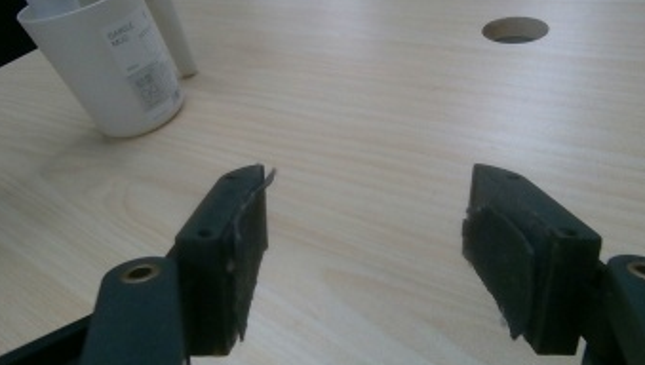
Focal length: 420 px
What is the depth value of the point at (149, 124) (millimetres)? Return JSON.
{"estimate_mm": 312}
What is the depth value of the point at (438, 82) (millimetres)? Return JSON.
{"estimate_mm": 292}
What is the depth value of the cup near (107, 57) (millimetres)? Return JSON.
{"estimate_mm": 272}
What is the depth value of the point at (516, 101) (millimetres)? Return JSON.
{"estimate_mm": 259}
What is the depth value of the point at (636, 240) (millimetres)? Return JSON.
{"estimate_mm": 175}
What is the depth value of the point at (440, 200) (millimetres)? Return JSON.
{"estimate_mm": 213}
